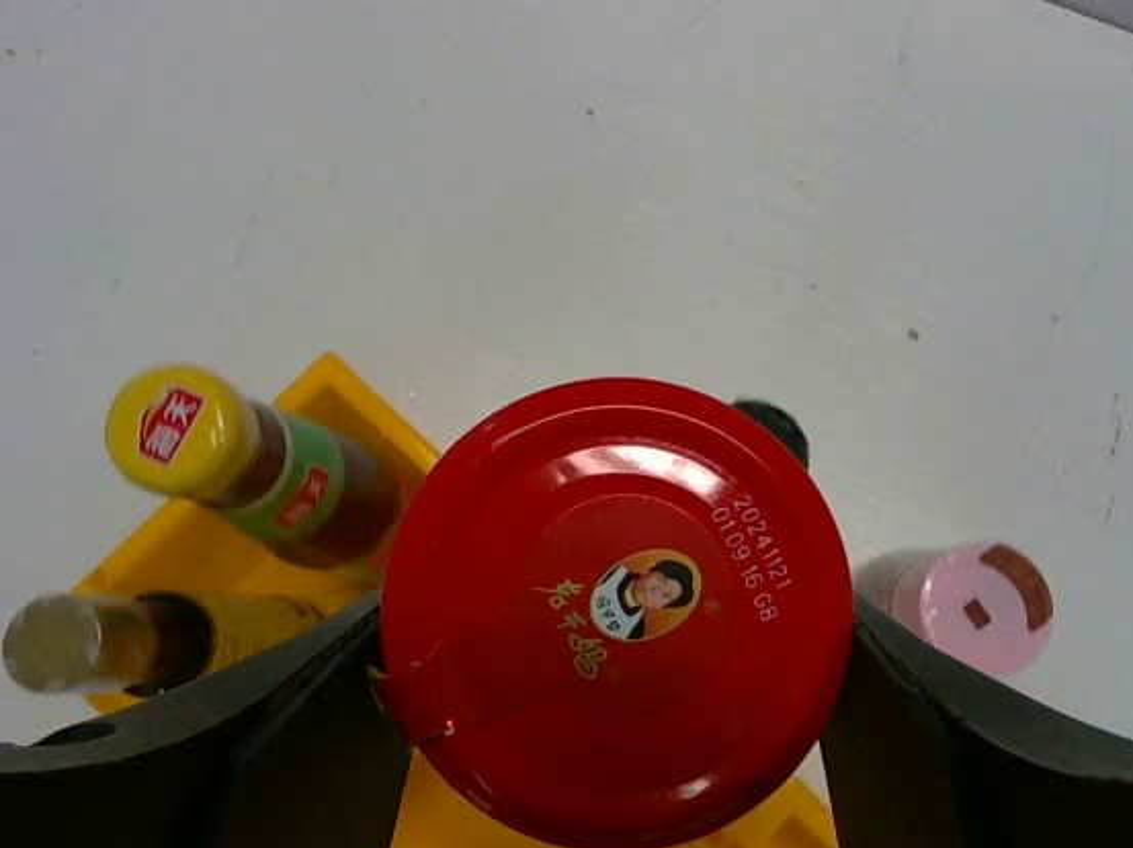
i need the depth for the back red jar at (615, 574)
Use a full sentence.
From where the picture was taken, the back red jar at (615, 574) is about 10.8 cm away.
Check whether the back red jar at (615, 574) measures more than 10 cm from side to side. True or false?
false
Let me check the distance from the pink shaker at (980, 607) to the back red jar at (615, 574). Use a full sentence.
Between the pink shaker at (980, 607) and the back red jar at (615, 574), the distance is 20.4 cm.
